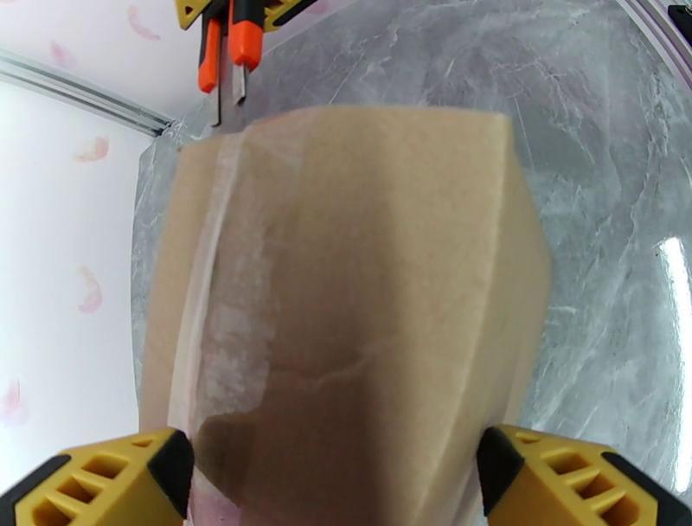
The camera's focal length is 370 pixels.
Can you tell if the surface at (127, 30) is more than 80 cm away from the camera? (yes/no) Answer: No
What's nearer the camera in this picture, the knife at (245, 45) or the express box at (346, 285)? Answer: The express box
